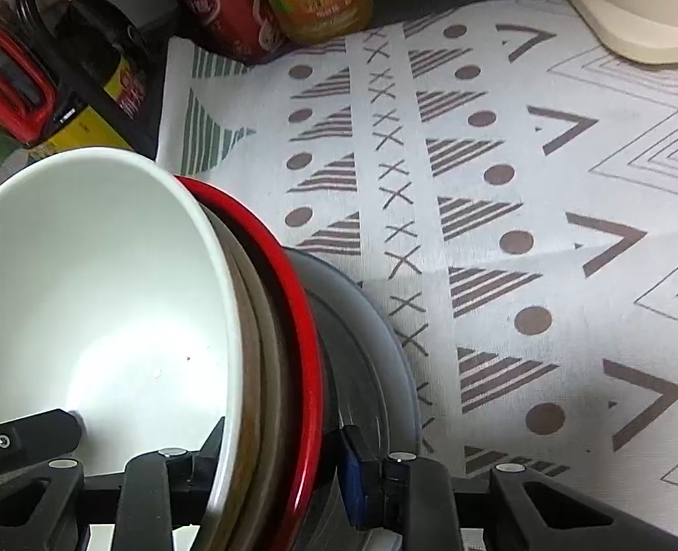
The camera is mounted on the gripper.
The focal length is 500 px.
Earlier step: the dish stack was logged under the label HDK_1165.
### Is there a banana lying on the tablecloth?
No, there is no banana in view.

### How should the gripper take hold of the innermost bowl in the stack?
Pinch it gently by its rim and lift slowly so the dishes nested with it don't shift.

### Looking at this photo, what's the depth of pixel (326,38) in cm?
38.0 cm

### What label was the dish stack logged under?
HDK_1165

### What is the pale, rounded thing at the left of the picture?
It is a white bowl stacked with other dishes.

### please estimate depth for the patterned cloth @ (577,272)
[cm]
23.3 cm

